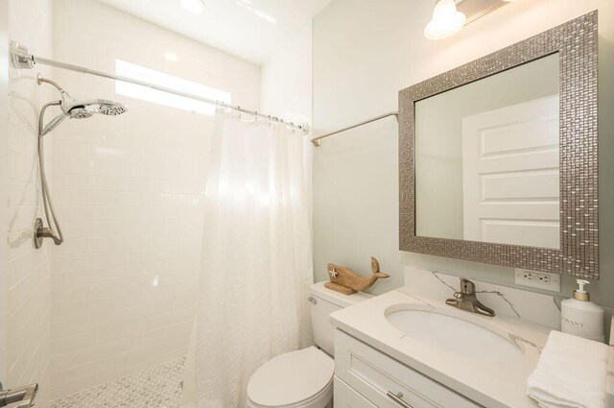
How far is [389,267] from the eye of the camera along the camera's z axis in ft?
4.54

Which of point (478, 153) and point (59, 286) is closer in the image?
point (478, 153)

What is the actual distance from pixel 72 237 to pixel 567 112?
2.63 meters

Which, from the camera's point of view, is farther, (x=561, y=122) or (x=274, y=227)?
(x=274, y=227)

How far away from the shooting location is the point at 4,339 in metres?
0.56

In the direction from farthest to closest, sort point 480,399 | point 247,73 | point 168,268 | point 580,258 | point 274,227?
point 247,73
point 168,268
point 274,227
point 580,258
point 480,399

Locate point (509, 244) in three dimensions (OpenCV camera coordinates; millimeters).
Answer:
(776, 154, 937)

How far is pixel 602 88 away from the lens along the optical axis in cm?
79

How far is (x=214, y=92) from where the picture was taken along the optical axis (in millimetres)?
2240

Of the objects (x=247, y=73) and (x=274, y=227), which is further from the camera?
(x=247, y=73)

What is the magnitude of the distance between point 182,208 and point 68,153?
789 millimetres

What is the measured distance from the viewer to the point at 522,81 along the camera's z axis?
93cm

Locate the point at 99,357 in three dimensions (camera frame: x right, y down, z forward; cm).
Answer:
(-147, 108, 173)

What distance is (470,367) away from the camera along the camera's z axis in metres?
0.66

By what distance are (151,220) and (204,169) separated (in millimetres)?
588

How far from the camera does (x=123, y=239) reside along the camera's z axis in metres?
1.81

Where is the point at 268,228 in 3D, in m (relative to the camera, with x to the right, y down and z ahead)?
(-0.25, 0.15, 1.56)

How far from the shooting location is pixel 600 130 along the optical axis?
2.60 feet

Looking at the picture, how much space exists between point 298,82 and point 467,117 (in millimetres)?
1400

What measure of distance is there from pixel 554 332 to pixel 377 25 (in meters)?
1.64

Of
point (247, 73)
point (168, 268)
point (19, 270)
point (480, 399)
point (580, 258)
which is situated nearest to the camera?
point (480, 399)

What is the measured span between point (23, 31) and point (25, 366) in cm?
145

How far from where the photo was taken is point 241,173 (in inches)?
56.9
